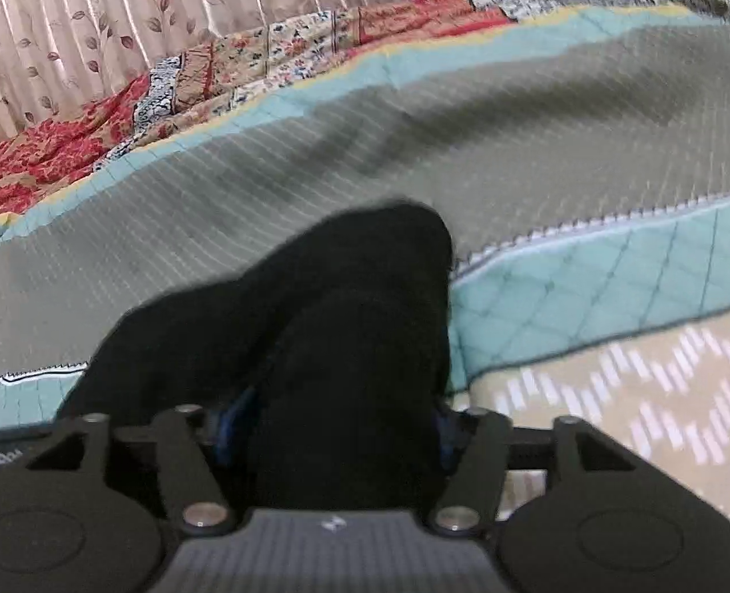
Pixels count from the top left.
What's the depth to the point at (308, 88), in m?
0.378 metres

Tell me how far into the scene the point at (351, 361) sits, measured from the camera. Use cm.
10.7 centimetres

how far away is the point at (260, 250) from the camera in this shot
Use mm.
330 millimetres

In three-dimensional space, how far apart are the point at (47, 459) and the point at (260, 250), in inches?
10.9 inches

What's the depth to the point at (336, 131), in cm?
34.7 centimetres

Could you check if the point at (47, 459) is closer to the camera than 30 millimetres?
no

